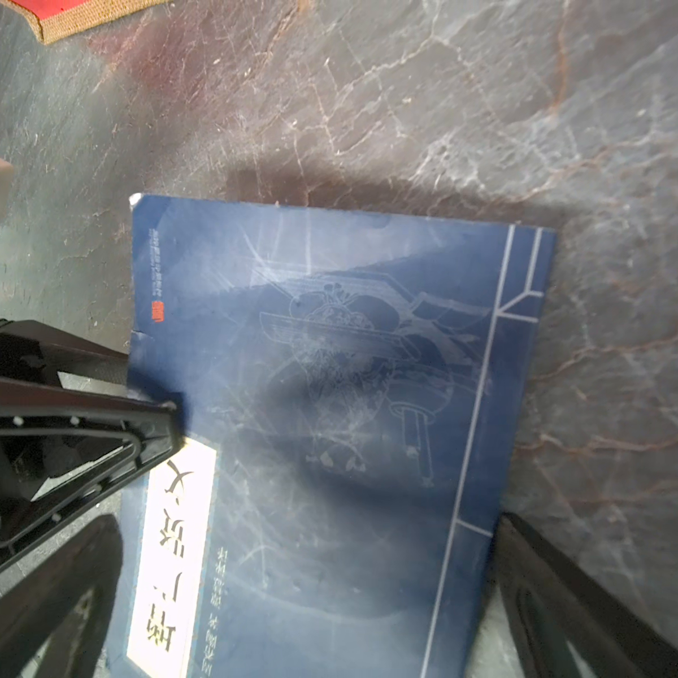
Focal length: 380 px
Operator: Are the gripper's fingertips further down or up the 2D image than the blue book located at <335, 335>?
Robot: Down
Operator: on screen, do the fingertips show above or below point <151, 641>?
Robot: Above
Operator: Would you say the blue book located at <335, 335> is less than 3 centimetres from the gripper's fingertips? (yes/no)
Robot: No
